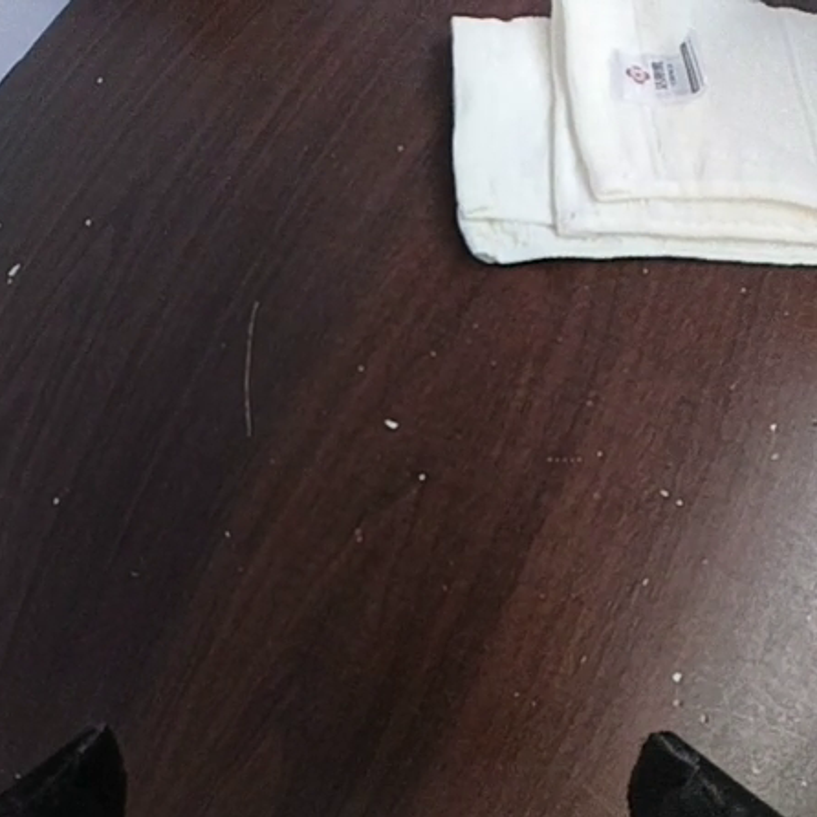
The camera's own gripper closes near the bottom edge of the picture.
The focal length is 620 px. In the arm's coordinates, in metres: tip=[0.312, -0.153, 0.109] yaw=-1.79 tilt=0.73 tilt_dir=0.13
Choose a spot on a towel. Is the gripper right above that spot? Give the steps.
Towel: pixel (708, 129)
Spot straight below the gripper: (468, 699)
Offset right in the image ~ 0.105 m
Offset up in the image ~ 0.195 m
Image right, in the arm's axes = (cos(yaw), sin(yaw)) = (cos(-1.79), sin(-1.79)) = (-0.217, -0.976)
Image up, in the arm's axes = (-sin(yaw), cos(yaw)) = (0.976, -0.217)
Move = offset right * image right + offset up * image up = 0.105 * (-0.217, -0.976) + 0.195 * (0.976, -0.217) = (0.168, -0.145) m
New position = tip + move = (0.312, -0.153) + (0.168, -0.145) = (0.480, -0.298) m
Distance to move = sqrt(0.168**2 + (-0.145)**2) = 0.222 m
Lined up (within 0.02 m)? 0.222 >= 0.02, so no
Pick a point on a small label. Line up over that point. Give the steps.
Small label: pixel (645, 77)
Spot straight below the gripper: (468, 699)
Offset right in the image ~ 0.087 m
Offset up in the image ~ 0.224 m
Image right, in the arm's axes = (cos(yaw), sin(yaw)) = (cos(-1.79), sin(-1.79)) = (-0.217, -0.976)
Image up, in the arm's axes = (-sin(yaw), cos(yaw)) = (0.976, -0.217)
Move = offset right * image right + offset up * image up = 0.087 * (-0.217, -0.976) + 0.224 * (0.976, -0.217) = (0.200, -0.134) m
New position = tip + move = (0.312, -0.153) + (0.200, -0.134) = (0.512, -0.287) m
Distance to move = sqrt(0.200**2 + (-0.134)**2) = 0.241 m
Lined up before moving (within 0.02 m)? 0.241 >= 0.02, so no
